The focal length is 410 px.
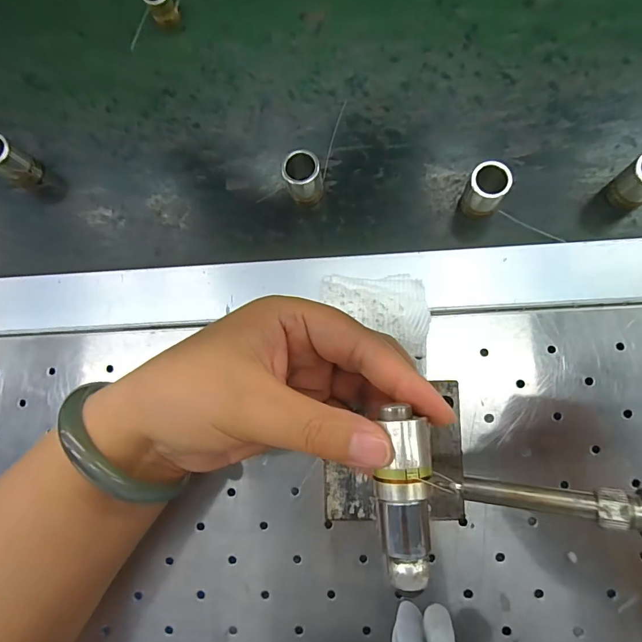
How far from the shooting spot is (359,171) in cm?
27.3

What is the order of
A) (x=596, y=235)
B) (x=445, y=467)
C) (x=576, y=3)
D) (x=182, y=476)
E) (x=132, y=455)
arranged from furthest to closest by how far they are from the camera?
(x=576, y=3) > (x=596, y=235) > (x=445, y=467) > (x=182, y=476) > (x=132, y=455)

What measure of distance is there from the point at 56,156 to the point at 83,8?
114mm

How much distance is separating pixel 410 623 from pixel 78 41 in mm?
423

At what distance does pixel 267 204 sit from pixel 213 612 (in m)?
0.255

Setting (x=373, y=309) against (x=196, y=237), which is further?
(x=196, y=237)

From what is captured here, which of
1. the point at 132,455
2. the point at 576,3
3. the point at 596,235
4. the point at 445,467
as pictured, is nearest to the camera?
the point at 132,455

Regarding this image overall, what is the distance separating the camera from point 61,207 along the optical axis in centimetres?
28.7

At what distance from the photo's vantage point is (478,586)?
224 millimetres

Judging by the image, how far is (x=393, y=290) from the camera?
24.6 centimetres

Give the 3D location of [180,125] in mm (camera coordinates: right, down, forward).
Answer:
(-96, -135, 290)

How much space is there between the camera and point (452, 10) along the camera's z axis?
0.935 ft

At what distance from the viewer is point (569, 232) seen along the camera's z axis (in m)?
0.250

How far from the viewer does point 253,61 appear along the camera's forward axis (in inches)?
11.51

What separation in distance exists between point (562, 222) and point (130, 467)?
0.276 m

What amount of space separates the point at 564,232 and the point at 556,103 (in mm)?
88

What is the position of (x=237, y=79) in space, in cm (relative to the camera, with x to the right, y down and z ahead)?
(-5.7, -16.7, 29.2)

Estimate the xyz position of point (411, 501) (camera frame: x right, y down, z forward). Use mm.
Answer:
(34, 68, 148)

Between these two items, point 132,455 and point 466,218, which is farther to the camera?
point 466,218

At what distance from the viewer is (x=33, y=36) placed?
1.010ft

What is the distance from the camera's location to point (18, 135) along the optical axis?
0.293 meters

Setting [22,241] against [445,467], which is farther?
[22,241]

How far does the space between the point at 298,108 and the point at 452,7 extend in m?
0.127
